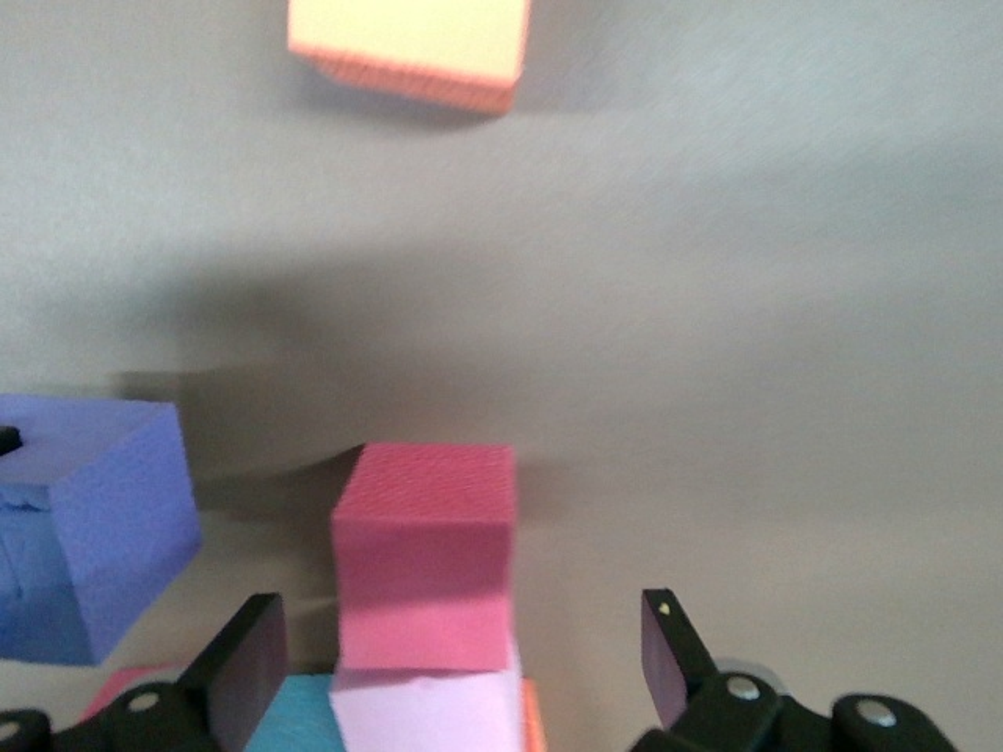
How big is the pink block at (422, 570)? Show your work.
True span ≈ 8.0 cm
Edge pixels: (421, 667), (425, 445)
Span in pixels = √((425 − 421)² + (667 − 445)²) = 222 px
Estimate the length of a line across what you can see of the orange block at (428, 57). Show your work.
True span ≈ 5.9 cm
Edge pixels: (304, 57), (522, 57)
Span in pixels = 522 − 304 = 218 px
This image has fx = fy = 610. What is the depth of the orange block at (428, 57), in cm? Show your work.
Distance from the camera = focal length × true span ÷ span in pixels = 610 × 5.9 ÷ 218 = 16.5 cm
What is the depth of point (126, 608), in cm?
17.8
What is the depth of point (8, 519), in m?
0.15
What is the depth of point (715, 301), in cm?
23.7
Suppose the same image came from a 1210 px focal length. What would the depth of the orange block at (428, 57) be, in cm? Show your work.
Distance from the camera = focal length × true span ÷ span in pixels = 1210 × 5.9 ÷ 218 = 32.7 cm
